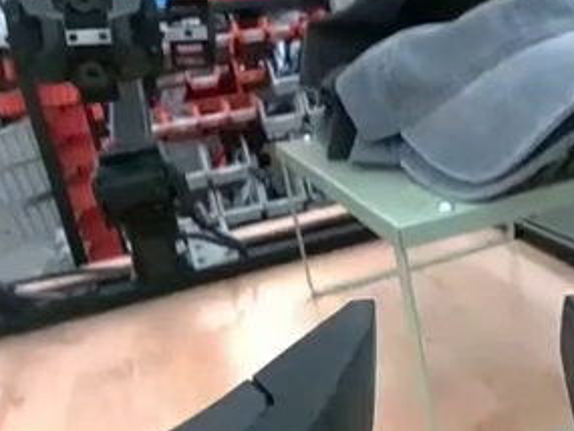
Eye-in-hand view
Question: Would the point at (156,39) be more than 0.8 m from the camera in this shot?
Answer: nope

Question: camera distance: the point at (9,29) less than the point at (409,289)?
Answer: nope

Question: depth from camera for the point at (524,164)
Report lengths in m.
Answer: 0.289 m

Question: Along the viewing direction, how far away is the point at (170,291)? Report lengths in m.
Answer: 0.736 m

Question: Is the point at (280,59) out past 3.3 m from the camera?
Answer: nope

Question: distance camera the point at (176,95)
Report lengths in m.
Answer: 2.353 m

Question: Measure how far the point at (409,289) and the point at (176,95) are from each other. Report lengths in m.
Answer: 2.126 m

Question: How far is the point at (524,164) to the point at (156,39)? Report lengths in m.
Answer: 0.316 m

